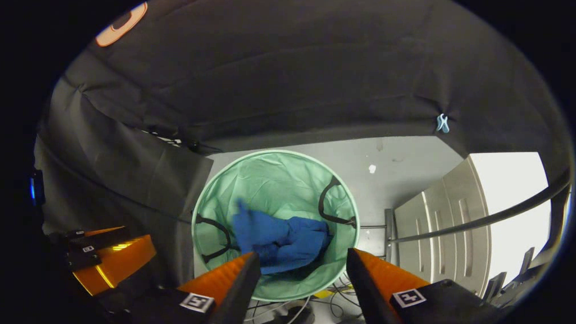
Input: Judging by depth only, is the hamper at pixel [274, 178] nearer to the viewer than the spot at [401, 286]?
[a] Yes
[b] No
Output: [b] No
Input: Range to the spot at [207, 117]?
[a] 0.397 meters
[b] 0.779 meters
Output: [b] 0.779 meters
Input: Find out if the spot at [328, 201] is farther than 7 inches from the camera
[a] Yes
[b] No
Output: [a] Yes
